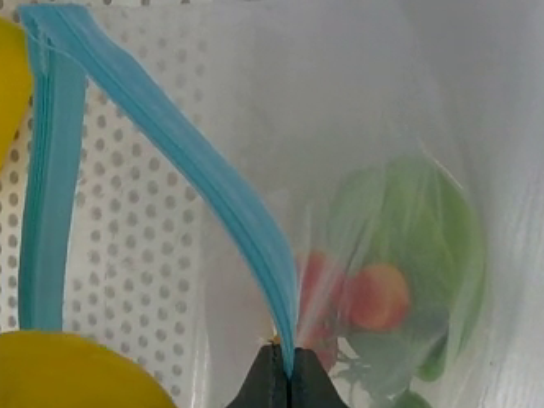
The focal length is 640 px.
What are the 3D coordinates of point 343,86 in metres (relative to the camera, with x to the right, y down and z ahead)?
(0.033, -0.053, 0.298)

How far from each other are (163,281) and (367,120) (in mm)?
134

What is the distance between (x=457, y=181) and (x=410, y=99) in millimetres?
42

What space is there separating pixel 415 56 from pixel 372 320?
119mm

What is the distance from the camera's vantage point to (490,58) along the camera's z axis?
28.2cm

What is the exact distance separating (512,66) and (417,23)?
45mm

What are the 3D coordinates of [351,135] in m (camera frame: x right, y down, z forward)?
(0.036, -0.031, 0.297)

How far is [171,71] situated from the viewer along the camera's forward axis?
323 mm

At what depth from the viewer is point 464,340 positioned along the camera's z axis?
0.29m

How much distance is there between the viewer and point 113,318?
13.71 inches

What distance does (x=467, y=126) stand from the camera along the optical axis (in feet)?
0.94

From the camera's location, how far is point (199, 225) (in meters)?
0.33

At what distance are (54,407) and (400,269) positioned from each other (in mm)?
205

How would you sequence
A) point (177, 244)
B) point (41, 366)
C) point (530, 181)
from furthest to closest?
point (177, 244) > point (530, 181) > point (41, 366)

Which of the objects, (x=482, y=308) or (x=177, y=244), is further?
(x=177, y=244)

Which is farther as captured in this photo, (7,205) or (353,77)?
(7,205)

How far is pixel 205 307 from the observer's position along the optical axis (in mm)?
329

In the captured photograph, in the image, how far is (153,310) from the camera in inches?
13.39

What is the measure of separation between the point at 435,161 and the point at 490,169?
0.03 metres

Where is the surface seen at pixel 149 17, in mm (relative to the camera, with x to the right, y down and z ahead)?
(-59, -89, 324)

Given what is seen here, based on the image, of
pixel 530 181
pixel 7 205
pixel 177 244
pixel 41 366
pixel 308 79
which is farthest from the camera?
pixel 7 205

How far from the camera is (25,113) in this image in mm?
345

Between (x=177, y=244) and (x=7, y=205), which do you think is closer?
(x=177, y=244)
